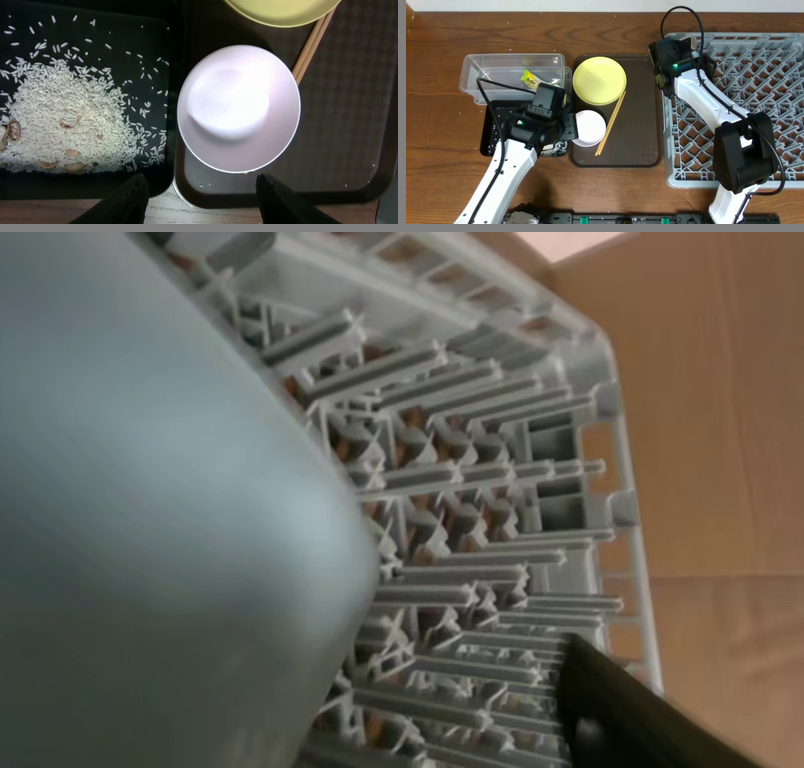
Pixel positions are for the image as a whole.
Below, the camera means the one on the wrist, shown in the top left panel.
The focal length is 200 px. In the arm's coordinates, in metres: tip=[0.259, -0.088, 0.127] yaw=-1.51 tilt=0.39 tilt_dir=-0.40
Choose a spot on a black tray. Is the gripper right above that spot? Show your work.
Black tray: at (87, 183)
Going straight down, the gripper lands at: (181, 137)
Error right in the image ≈ -0.093 m
Error up in the image ≈ -0.051 m
Image right, in the arm's axes = (cos(yaw), sin(yaw)) = (cos(-1.51), sin(-1.51)) = (0.061, -0.998)
Image up, in the arm's axes = (-sin(yaw), cos(yaw)) = (0.998, 0.061)
Move = error right × image right + error up × image up = -0.093 × (0.061, -0.998) + (-0.051) × (0.998, 0.061) = (-0.057, 0.090) m
Target = tip + move = (0.259, -0.088) + (-0.057, 0.090) = (0.202, 0.002) m
Distance to move = √((-0.057)² + 0.090²) = 0.107 m
Lined up (within 0.02 m)? 0.107 ≥ 0.02, so no
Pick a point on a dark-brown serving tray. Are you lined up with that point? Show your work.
Dark-brown serving tray: at (348, 124)
Going straight down, the gripper lands at: (181, 137)
Error right in the image ≈ 0.223 m
Error up in the image ≈ 0.002 m
Image right, in the arm's axes = (cos(yaw), sin(yaw)) = (cos(-1.51), sin(-1.51)) = (0.061, -0.998)
Image up, in the arm's axes = (-sin(yaw), cos(yaw)) = (0.998, 0.061)
Move = error right × image right + error up × image up = 0.223 × (0.061, -0.998) + 0.002 × (0.998, 0.061) = (0.016, -0.222) m
Target = tip + move = (0.259, -0.088) + (0.016, -0.222) = (0.275, -0.310) m
Distance to move = √(0.016² + (-0.222)²) = 0.223 m
Lined up (within 0.02 m)? 0.223 ≥ 0.02, so no
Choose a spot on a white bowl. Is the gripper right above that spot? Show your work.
White bowl: at (239, 109)
Going straight down, the gripper lands at: (181, 137)
Error right in the image ≈ 0.071 m
Error up in the image ≈ 0.023 m
Image right, in the arm's axes = (cos(yaw), sin(yaw)) = (cos(-1.51), sin(-1.51)) = (0.061, -0.998)
Image up, in the arm's axes = (-sin(yaw), cos(yaw)) = (0.998, 0.061)
Move = error right × image right + error up × image up = 0.071 × (0.061, -0.998) + 0.023 × (0.998, 0.061) = (0.027, -0.069) m
Target = tip + move = (0.259, -0.088) + (0.027, -0.069) = (0.286, -0.157) m
Distance to move = √(0.027² + (-0.069)²) = 0.074 m
Lined up (within 0.02 m)? 0.074 ≥ 0.02, so no
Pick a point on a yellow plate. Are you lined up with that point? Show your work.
Yellow plate: at (280, 9)
Going straight down, the gripper lands at: (181, 137)
Error right in the image ≈ 0.114 m
Error up in the image ≈ 0.135 m
Image right, in the arm's axes = (cos(yaw), sin(yaw)) = (cos(-1.51), sin(-1.51)) = (0.061, -0.998)
Image up, in the arm's axes = (-sin(yaw), cos(yaw)) = (0.998, 0.061)
Move = error right × image right + error up × image up = 0.114 × (0.061, -0.998) + 0.135 × (0.998, 0.061) = (0.142, -0.106) m
Target = tip + move = (0.259, -0.088) + (0.142, -0.106) = (0.401, -0.194) m
Distance to move = √(0.142² + (-0.106)²) = 0.177 m
Lined up (within 0.02 m)? 0.177 ≥ 0.02, so no
